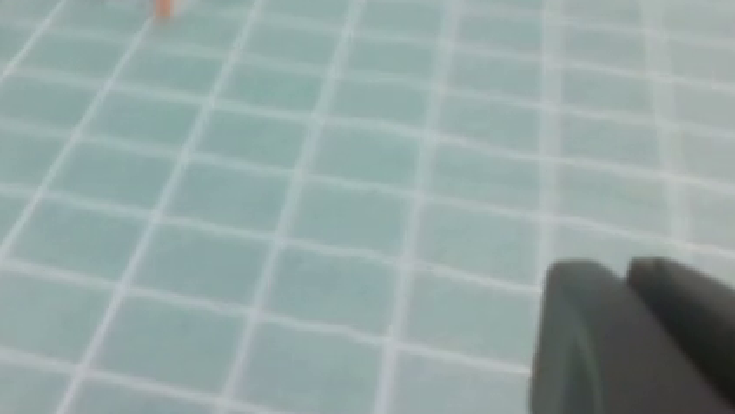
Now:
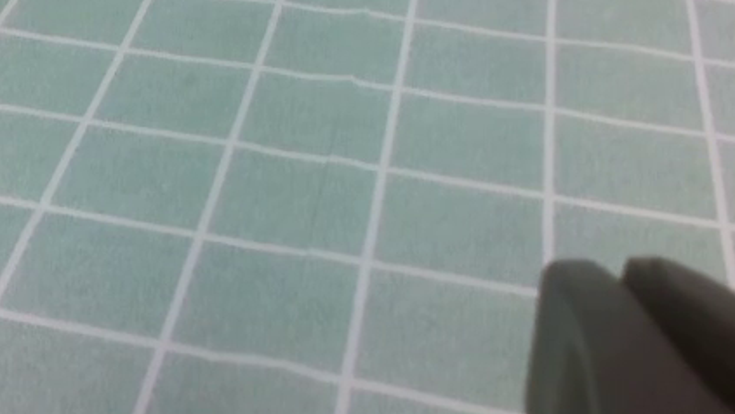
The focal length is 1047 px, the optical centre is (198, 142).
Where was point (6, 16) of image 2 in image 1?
[8, 246]
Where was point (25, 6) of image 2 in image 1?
[27, 234]
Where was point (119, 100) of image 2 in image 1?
[114, 347]
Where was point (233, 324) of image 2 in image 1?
out of view
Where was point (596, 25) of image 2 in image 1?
hidden
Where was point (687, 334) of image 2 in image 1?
on the gripper
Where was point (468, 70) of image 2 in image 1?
[463, 326]
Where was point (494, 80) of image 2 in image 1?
[489, 339]
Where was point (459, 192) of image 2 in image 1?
out of view
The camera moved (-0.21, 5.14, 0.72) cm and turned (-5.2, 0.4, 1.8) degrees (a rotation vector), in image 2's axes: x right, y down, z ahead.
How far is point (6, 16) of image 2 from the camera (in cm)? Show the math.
Match in image 1: (8, 246)
Lens distortion: small
Corrected for the turn = (8, 246) rotated by (5.2, -0.4, -1.8) degrees = (3, 157)
Parallax in y = 157 - 16 = 141 px
Pixels from centre = 157 - 142 = 15 px
Depth = (focal length · move down - pixels from centre · move ahead) / parallax = (1047 · 5.14 - 15 · 0.72) / 141 = (5381.58 - 10.8) / 141 = 5370.78 / 141 = 38.1 cm
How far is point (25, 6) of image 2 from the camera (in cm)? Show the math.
Match in image 1: (27, 234)
Lens distortion: small
Corrected for the turn = (27, 234) rotated by (5.2, -0.4, -1.8) degrees = (22, 144)
Parallax in y = 144 - 6 = 138 px
Pixels from centre = 144 - 142 = 2 px
Depth = (focal length · move down - pixels from centre · move ahead) / parallax = (1047 · 5.14 - 2 · 0.72) / 138 = (5381.58 - 1.44) / 138 = 5380.14 / 138 = 39.0 cm
